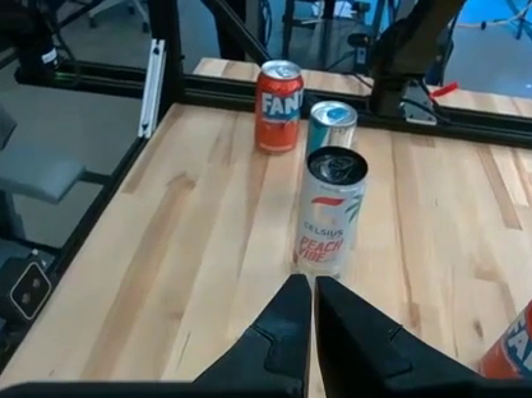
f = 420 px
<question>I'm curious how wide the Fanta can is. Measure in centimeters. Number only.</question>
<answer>6.4</answer>
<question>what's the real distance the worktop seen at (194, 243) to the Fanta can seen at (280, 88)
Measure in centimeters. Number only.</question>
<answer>23.5</answer>
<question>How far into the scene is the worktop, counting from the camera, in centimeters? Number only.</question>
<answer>49.2</answer>
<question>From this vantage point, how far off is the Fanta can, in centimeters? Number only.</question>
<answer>55.2</answer>
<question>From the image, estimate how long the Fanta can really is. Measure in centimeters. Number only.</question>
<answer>12.9</answer>
